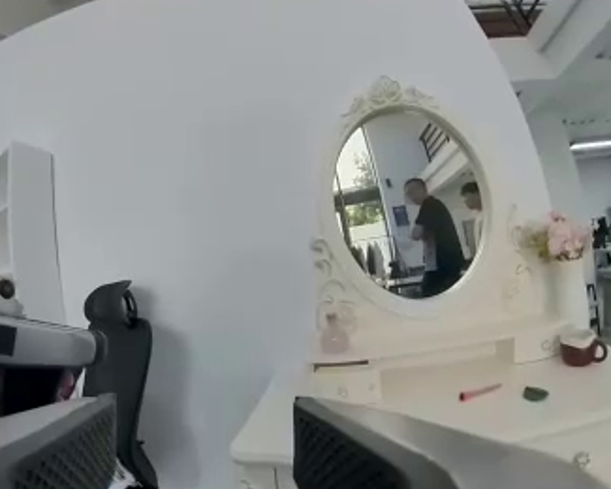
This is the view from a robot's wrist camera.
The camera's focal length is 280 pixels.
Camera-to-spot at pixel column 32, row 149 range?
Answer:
The spot at pixel column 32, row 149 sits about 39 in away.
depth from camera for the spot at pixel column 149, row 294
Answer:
Around 39 in.
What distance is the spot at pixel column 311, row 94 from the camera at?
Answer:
38 in.
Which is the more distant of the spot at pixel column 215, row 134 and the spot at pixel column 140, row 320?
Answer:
The spot at pixel column 215, row 134 sits farther back.
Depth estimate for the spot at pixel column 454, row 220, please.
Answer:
36 in, roughly.
